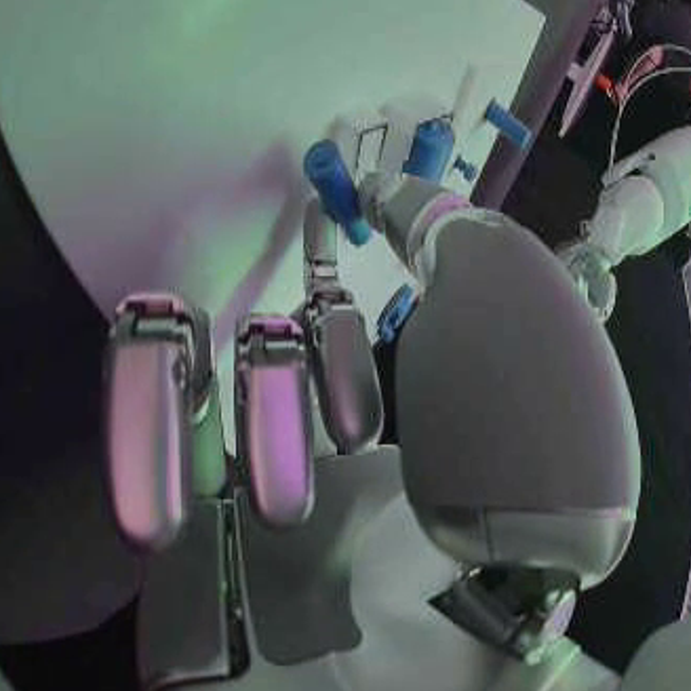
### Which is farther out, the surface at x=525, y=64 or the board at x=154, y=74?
surface at x=525, y=64

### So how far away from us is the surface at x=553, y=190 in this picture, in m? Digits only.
1.489

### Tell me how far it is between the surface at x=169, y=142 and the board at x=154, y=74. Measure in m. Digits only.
0.018

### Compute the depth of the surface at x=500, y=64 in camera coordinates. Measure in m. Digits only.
0.165

